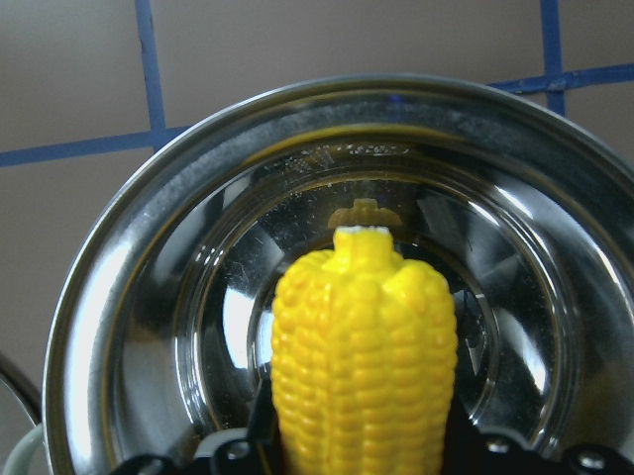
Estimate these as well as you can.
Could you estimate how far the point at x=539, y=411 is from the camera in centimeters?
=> 21.2cm.
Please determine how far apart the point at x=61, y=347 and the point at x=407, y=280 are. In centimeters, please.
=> 12.9cm.
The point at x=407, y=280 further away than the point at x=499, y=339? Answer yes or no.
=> No.
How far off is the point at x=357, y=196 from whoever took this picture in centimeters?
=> 22.7cm.
